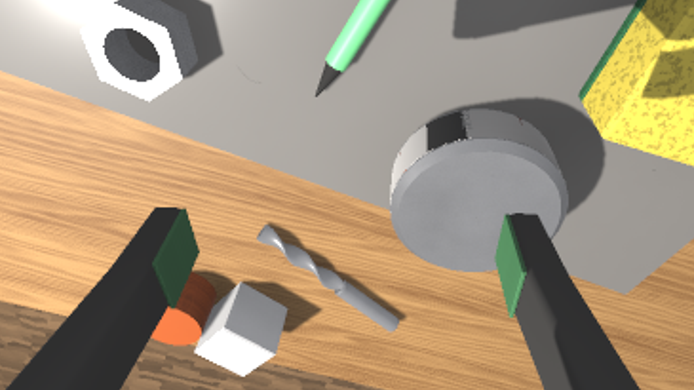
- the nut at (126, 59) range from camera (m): 0.221
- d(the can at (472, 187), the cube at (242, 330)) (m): 0.182
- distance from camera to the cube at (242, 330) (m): 0.309
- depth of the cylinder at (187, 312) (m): 0.311
